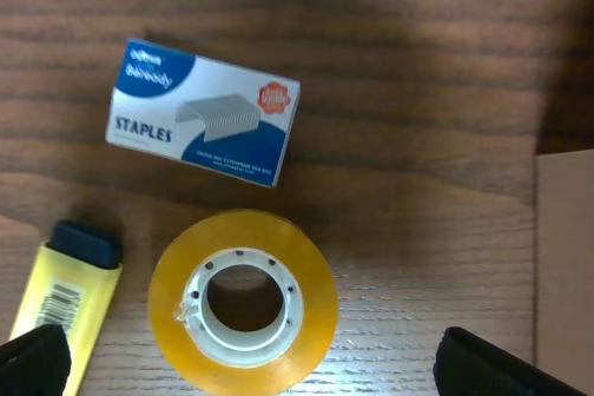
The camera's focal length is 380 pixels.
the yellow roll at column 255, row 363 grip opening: 2.2 inches
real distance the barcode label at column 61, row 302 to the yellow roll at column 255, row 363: 2.4 inches
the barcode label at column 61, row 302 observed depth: 4.5 inches
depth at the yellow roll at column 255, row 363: 4.4 inches
